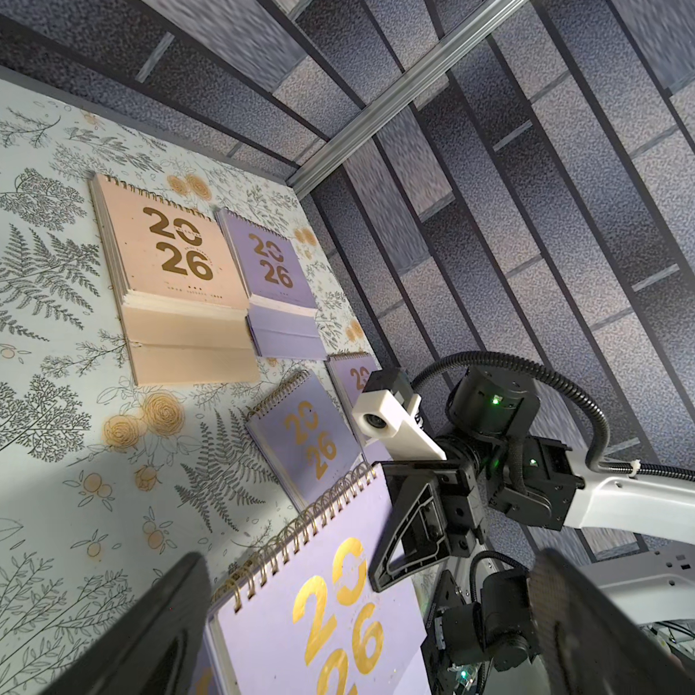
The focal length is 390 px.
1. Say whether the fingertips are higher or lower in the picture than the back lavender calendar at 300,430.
lower
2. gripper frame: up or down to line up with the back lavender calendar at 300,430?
down
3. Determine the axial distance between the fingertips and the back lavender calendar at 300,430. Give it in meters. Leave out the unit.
0.323
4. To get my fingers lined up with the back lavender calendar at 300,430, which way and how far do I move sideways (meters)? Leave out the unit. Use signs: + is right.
-0.081
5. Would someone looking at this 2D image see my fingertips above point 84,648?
yes
